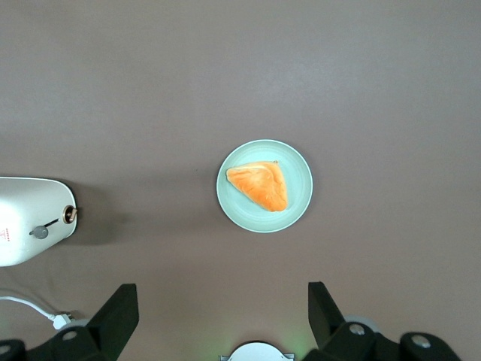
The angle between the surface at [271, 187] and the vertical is 74 deg.
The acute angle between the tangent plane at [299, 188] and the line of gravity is 85 deg.
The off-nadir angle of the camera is 11 deg.
